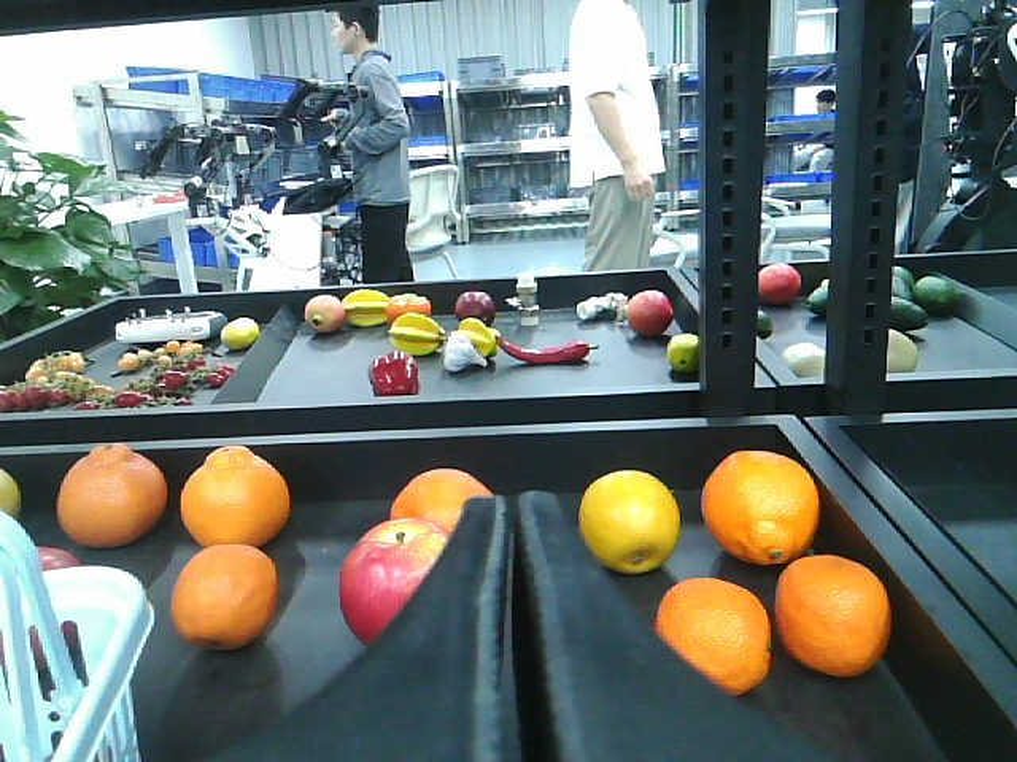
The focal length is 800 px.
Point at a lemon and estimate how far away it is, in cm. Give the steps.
Position in the image: (630, 515)
Edges: (629, 470), (629, 573)
Size in pixels = 573 - 470 = 103 px
Real size ~ 8.4 cm
Distance = focal length * real size / size in pixels = 800 * 8.4 / 103 = 65.2 cm
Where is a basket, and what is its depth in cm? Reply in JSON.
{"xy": [65, 697], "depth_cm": 33.4}
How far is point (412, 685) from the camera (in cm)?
7.2
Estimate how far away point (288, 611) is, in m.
0.663
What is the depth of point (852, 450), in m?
0.729
